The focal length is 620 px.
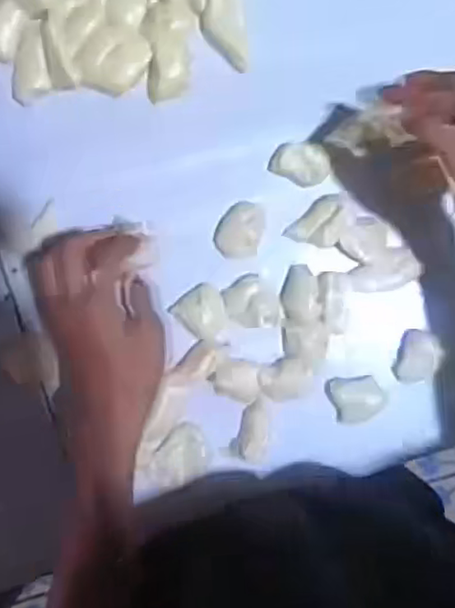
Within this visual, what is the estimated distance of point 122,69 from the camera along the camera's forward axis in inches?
20.73

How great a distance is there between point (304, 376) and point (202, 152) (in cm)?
21.4

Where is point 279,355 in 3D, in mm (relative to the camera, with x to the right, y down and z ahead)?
(45, 45, 548)

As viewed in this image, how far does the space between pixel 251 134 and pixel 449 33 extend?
19.0cm

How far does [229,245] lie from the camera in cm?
54.4

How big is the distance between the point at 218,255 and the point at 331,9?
0.23 meters

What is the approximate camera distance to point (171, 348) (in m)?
0.54

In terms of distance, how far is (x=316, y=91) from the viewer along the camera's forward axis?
54.1cm

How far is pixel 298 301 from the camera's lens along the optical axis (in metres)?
0.55

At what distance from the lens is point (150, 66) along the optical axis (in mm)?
528

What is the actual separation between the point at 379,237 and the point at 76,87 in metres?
0.29

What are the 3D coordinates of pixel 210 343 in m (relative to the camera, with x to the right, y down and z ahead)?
(-0.015, 0.035, 0.543)

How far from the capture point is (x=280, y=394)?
54.9cm

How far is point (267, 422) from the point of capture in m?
0.55

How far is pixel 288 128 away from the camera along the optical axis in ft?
1.77

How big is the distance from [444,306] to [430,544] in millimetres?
203

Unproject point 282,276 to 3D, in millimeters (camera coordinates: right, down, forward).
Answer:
(48, -24, 546)

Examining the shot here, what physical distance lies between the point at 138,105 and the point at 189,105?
0.04 m
